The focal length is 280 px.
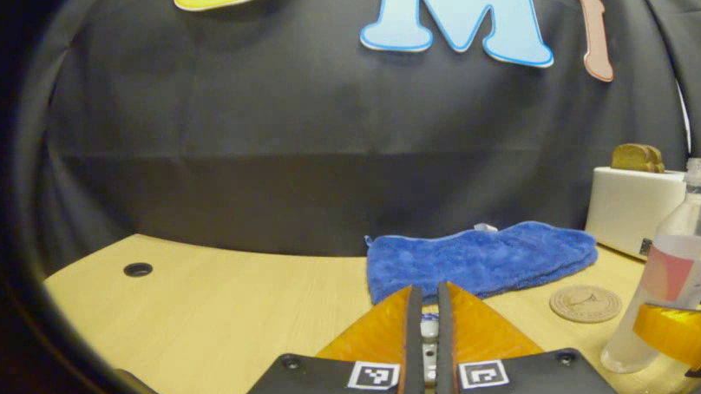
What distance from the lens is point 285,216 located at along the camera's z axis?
1.493ft

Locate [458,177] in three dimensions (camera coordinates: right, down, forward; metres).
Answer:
(0.178, -0.035, 0.431)

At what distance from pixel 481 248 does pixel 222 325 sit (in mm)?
380

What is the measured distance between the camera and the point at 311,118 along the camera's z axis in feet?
1.369

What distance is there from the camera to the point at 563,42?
359mm

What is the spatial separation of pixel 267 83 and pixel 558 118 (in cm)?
53.7

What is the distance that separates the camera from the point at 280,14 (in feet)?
1.263

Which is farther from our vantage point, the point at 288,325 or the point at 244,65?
the point at 244,65

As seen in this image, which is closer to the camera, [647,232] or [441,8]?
[647,232]

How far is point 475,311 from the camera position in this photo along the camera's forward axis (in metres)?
0.109

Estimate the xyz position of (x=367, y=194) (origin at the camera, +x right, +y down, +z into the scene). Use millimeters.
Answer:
(27, -4, 443)

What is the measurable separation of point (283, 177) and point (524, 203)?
431 mm

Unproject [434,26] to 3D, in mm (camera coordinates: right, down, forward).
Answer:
(128, -338, 381)

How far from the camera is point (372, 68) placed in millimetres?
402

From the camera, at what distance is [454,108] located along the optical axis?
16.01 inches

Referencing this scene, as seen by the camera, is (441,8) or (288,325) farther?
(441,8)

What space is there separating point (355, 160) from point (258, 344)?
32.3cm

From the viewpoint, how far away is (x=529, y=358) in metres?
0.061

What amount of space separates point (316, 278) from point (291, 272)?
1.67 inches

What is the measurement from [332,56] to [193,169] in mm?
320

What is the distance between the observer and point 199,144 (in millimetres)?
418
